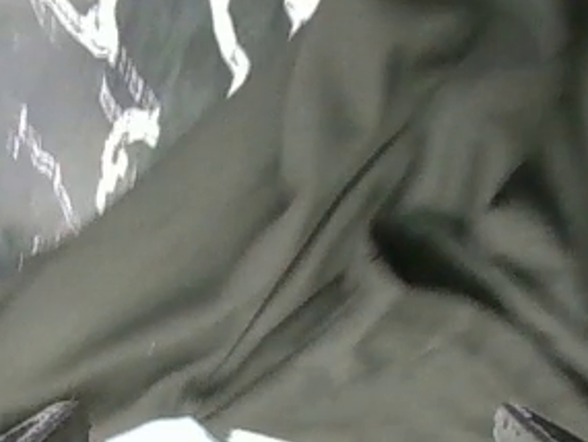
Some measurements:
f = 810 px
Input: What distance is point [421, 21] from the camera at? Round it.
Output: 22 centimetres.
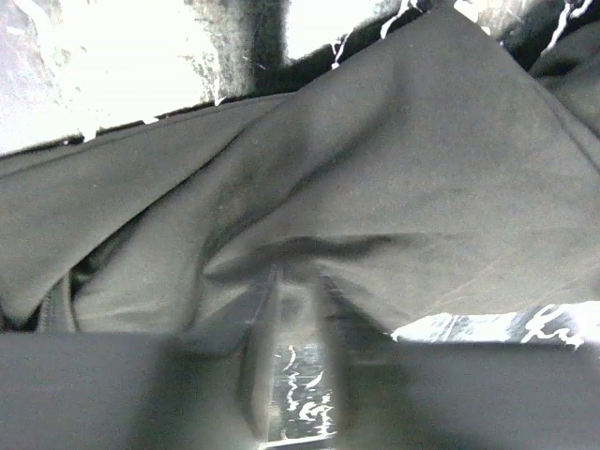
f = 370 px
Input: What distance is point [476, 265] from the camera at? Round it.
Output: 19 centimetres.
